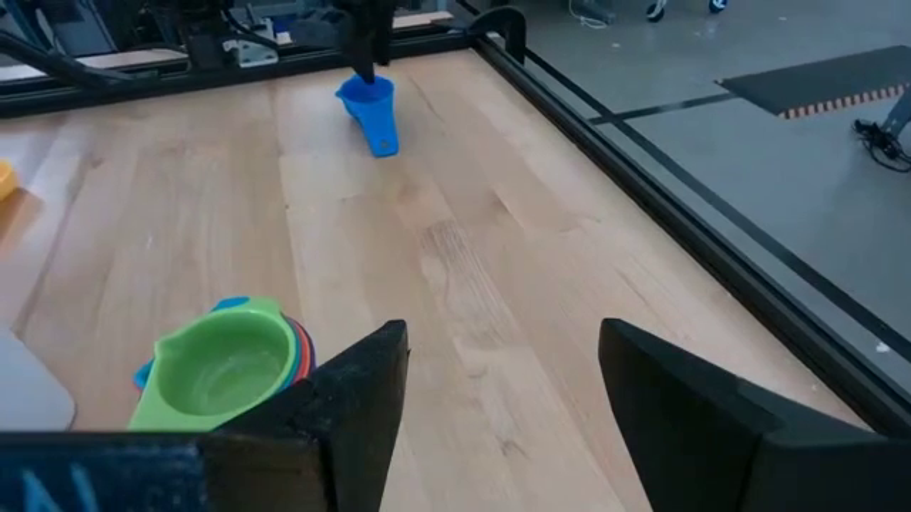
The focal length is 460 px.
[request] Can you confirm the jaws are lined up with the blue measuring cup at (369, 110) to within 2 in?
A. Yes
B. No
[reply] B
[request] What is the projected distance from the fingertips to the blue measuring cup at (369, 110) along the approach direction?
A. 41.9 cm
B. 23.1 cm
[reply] A
